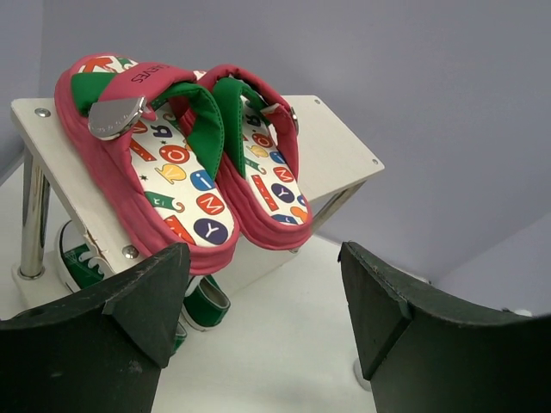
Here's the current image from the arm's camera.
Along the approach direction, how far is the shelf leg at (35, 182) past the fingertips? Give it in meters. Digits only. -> 0.152
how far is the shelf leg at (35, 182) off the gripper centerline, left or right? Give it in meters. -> left: 0.236
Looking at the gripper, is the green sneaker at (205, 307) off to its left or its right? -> left
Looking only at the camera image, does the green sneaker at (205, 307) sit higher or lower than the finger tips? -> lower
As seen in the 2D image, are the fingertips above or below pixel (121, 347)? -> above
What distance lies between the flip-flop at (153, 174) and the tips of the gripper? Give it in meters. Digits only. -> 0.147
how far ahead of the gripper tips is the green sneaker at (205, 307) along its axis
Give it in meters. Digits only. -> 0.122
